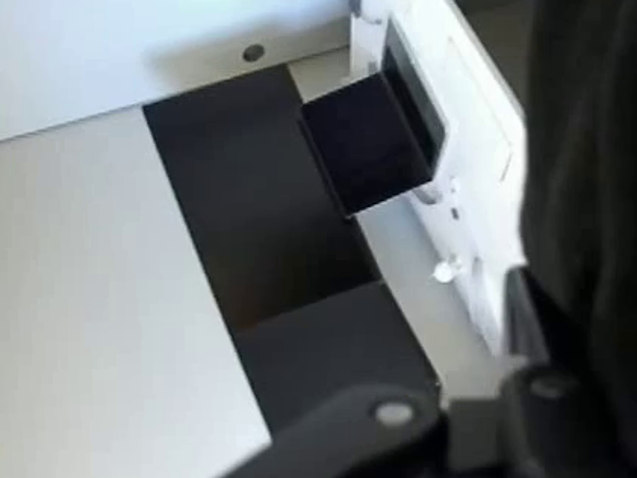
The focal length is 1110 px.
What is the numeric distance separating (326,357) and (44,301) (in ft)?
1.805

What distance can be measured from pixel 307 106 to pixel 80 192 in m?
0.501

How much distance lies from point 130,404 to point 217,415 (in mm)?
157

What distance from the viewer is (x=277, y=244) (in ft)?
7.399

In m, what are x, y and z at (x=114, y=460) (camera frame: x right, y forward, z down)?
(-0.354, 1.972, 0.388)

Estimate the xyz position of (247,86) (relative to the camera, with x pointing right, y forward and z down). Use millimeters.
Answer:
(-156, 2499, -340)

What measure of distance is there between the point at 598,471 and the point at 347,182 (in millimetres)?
2191

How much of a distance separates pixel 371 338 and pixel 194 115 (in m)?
0.683

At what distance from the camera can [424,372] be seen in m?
2.055

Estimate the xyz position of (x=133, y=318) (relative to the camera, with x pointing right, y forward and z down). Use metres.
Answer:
(-0.348, 2.144, 0.151)

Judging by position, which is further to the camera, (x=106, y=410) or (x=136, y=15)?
(x=136, y=15)

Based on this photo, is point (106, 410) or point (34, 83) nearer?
point (106, 410)

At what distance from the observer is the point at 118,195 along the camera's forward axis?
2.318 metres

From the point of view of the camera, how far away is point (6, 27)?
216.2 centimetres

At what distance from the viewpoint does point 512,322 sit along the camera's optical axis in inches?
6.03

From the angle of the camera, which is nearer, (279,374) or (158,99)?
(279,374)

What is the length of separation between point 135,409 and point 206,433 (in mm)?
139

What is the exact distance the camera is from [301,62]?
100.25 inches

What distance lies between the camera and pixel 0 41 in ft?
7.153

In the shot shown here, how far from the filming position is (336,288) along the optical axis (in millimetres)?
2191

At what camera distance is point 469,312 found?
7.079 feet
